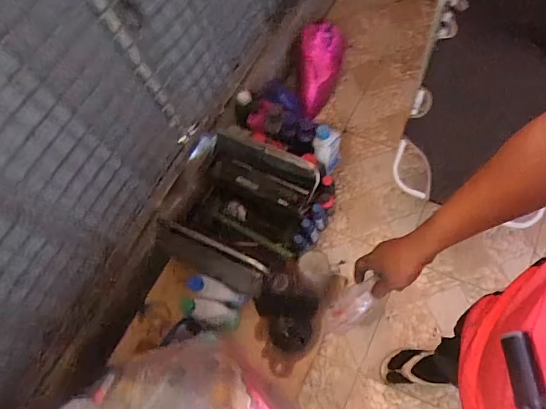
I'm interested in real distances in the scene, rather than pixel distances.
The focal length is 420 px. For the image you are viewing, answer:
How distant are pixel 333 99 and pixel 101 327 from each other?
1147mm

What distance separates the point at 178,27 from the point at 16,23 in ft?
1.457

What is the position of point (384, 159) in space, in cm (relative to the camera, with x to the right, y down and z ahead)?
(43.9, -17.5, 158.5)

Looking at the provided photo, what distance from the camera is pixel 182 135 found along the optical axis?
1471 millimetres

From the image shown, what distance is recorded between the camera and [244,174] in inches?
56.56

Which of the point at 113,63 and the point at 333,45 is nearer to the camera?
the point at 113,63

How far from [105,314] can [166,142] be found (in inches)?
21.46

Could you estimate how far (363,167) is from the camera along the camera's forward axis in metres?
1.583

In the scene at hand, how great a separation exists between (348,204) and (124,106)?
0.765m

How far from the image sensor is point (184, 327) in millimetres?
1269

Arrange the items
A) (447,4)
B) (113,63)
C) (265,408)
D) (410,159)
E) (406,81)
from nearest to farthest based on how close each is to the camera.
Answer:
(265,408) < (113,63) < (447,4) < (410,159) < (406,81)

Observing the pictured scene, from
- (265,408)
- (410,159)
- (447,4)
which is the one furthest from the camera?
(410,159)

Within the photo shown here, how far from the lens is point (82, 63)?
1112mm

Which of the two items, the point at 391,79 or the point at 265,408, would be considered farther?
the point at 391,79

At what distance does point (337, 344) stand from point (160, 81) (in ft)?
3.128

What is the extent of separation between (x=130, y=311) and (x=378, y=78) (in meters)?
1.281

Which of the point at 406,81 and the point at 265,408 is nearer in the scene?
the point at 265,408

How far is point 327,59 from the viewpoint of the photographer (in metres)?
1.703

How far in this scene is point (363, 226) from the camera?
147.4 cm

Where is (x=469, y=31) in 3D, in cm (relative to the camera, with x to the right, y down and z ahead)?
(69.8, -61.2, 140.6)

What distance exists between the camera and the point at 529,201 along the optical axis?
0.442m

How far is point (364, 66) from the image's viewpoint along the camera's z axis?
177.2cm

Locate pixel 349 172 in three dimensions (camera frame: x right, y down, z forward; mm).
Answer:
(302, -121, 1583)
